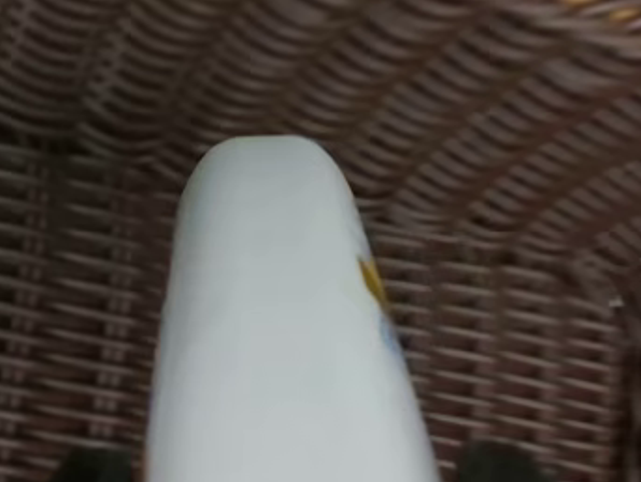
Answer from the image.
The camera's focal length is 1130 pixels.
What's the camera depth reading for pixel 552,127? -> around 11 inches
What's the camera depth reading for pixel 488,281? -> around 13 inches
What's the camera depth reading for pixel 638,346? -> around 13 inches
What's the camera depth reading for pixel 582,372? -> around 13 inches
